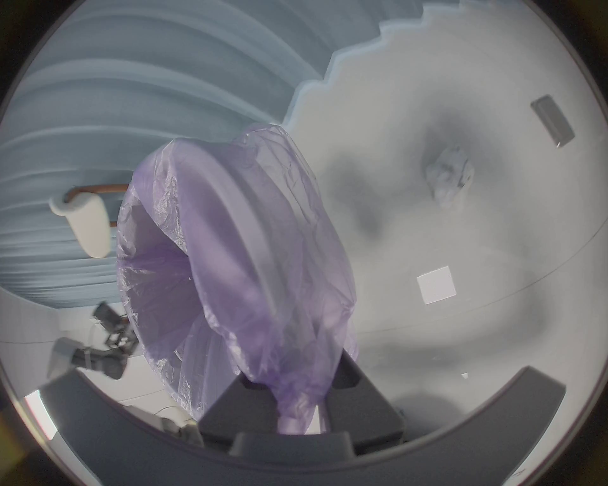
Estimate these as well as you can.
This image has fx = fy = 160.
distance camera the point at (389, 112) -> 312 mm
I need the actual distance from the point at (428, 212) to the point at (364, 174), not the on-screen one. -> 177 mm
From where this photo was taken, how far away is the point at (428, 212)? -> 292 mm
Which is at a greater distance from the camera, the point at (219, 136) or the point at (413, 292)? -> the point at (219, 136)
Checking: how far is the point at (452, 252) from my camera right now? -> 263 mm
